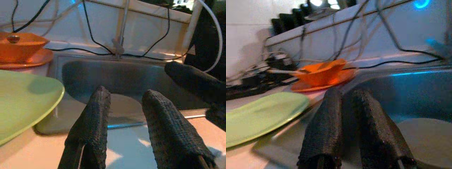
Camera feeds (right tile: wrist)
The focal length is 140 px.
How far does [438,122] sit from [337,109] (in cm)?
44.7

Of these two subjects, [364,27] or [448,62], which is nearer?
[448,62]

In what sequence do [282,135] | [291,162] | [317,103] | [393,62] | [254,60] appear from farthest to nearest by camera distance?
[254,60] > [393,62] > [317,103] > [282,135] > [291,162]

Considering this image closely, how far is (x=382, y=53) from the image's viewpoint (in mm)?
520

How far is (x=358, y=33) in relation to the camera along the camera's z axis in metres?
0.53

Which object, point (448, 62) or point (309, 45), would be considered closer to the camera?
point (448, 62)

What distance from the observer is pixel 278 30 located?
0.82 meters

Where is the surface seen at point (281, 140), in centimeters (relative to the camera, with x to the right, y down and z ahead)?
(-9.3, 9.4, 22.6)

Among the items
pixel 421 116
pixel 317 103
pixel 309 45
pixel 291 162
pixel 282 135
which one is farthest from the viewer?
pixel 309 45

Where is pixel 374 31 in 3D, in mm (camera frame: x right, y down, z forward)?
(124, -179, 497)

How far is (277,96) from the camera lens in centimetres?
41.7

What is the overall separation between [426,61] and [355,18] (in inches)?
11.00

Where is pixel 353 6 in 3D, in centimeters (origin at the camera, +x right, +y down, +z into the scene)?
(5.0, -26.1, 48.3)

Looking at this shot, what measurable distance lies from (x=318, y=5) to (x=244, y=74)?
0.54m

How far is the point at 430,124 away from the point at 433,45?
235 mm

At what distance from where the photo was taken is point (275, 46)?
83.6 cm

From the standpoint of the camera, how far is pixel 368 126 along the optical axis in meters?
0.07

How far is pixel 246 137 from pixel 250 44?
28.73 inches

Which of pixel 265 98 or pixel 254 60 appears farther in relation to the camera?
pixel 254 60

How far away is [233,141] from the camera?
23.1 centimetres

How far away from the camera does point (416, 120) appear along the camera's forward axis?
42.8 cm

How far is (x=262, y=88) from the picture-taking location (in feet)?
1.88

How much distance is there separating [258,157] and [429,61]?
0.48m
